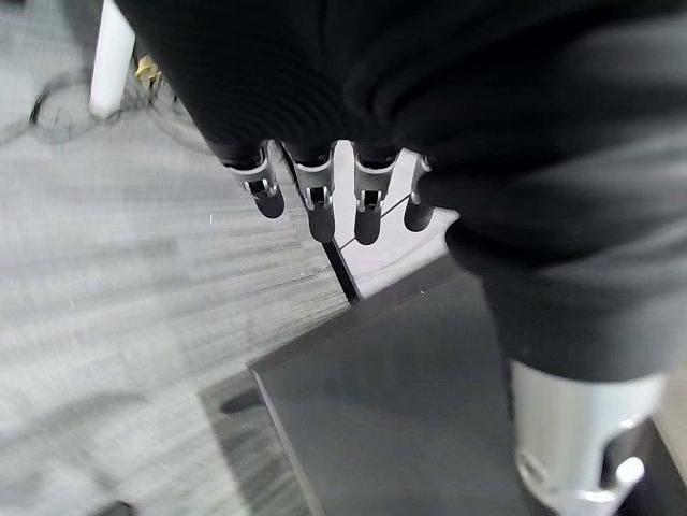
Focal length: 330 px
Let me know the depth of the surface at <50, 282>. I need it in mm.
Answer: 522 mm
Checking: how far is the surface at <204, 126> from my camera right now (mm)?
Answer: 76 mm
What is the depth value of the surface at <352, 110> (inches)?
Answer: 2.4 in
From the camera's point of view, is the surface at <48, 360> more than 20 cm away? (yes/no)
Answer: Yes
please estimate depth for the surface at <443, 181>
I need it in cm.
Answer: 6.3 cm
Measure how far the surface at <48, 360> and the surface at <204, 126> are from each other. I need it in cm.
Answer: 60.0 cm
